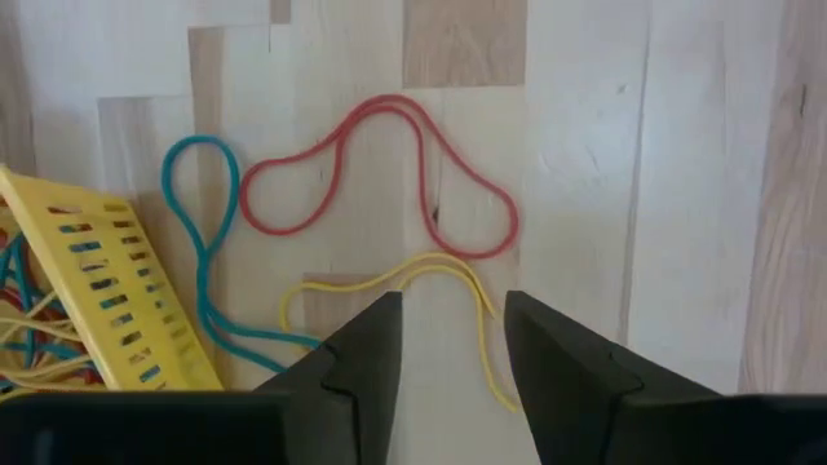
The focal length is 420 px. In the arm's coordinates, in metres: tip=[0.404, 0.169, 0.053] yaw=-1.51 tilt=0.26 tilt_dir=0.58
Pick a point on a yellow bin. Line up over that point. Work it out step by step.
Yellow bin: pixel (79, 224)
Going straight down, the gripper lands at: (461, 261)
Offset right in the picture ≈ -0.130 m
Offset up in the picture ≈ 0.018 m
Picture right, in the arm's axes = (cos(yaw), sin(yaw)) = (cos(-1.51), sin(-1.51)) = (0.061, -0.998)
Picture up, in the arm's axes = (-sin(yaw), cos(yaw)) = (0.998, 0.061)
Move = offset right * picture right + offset up * picture up = -0.130 * (0.061, -0.998) + 0.018 * (0.998, 0.061) = (0.010, 0.131) m
New position = tip + move = (0.404, 0.169) + (0.010, 0.131) = (0.414, 0.300) m
Distance to move = sqrt(0.010^2 + 0.131^2) = 0.131 m
Lined up before moving (within 0.02 m)? 0.131 >= 0.02, so no
